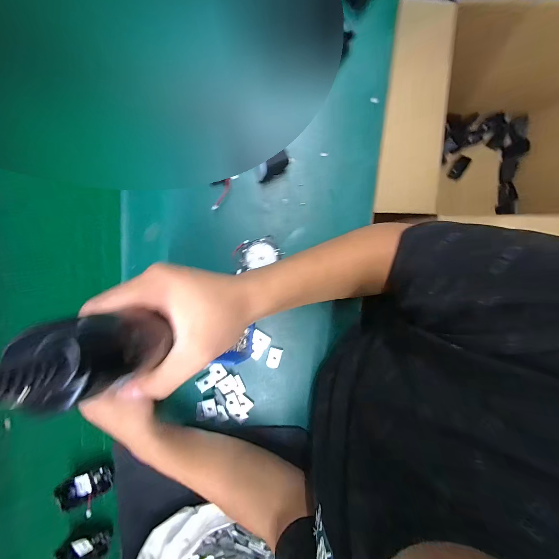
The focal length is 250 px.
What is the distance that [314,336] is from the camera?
386 millimetres

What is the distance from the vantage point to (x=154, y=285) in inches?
6.47

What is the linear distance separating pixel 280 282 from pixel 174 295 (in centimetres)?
9.2

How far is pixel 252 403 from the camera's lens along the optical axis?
389 mm

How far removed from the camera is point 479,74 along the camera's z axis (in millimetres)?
693

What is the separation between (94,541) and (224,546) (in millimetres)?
238

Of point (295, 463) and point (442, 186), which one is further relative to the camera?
point (442, 186)

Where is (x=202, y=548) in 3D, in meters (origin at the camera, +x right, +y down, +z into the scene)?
(-0.111, 0.386, 0.363)

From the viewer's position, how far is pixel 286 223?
361 millimetres

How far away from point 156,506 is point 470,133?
1224 millimetres

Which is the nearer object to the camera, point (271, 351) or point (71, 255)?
point (271, 351)

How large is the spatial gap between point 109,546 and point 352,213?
65.8cm

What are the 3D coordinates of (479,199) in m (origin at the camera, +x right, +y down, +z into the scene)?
(0.685, -0.273, 0.868)

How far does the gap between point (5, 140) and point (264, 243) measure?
0.42 meters

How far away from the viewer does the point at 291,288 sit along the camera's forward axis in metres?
0.23

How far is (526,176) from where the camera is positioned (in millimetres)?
943

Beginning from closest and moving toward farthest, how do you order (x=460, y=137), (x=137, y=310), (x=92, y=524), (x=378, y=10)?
(x=137, y=310) → (x=378, y=10) → (x=92, y=524) → (x=460, y=137)

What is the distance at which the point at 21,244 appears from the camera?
15.56 inches

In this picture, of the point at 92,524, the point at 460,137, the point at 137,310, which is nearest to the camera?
the point at 137,310

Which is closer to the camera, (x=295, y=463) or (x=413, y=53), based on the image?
(x=295, y=463)

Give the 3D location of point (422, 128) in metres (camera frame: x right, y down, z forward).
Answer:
(0.270, -0.286, 0.478)

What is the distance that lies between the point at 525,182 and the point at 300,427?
120.8cm

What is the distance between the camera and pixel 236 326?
0.645 ft
